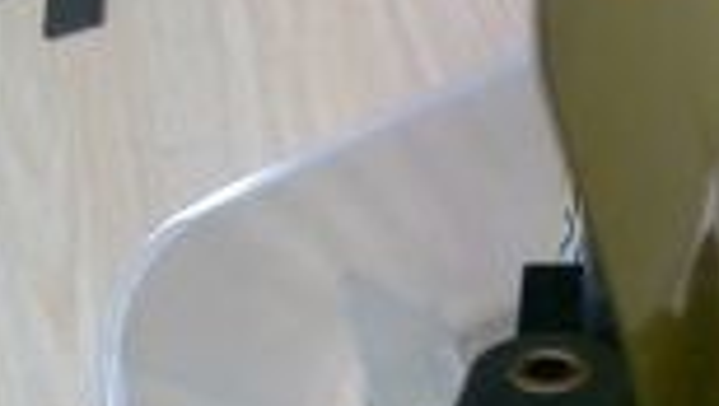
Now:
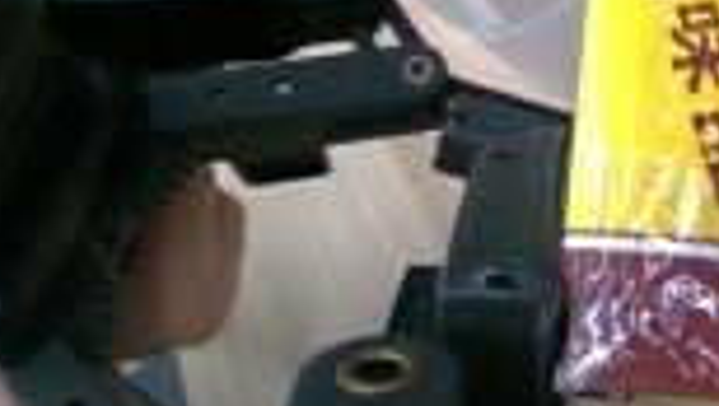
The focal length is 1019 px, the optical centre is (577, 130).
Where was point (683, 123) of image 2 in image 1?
out of view
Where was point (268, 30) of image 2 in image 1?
out of view
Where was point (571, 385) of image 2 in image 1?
out of view
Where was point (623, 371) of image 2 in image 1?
out of view
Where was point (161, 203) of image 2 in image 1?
out of view
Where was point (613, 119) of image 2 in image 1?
out of view
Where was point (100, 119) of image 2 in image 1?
out of view
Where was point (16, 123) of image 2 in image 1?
out of view
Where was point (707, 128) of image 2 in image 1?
out of view
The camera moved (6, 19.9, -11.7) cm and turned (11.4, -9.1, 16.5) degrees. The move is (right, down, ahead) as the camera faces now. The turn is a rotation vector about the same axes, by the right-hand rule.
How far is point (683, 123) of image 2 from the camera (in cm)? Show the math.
Match in image 1: out of view, so can't triangulate
Depth by eye ~ 8.2 cm
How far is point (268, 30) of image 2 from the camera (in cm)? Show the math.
Match in image 1: out of view, so can't triangulate
Depth by eye ~ 18.2 cm
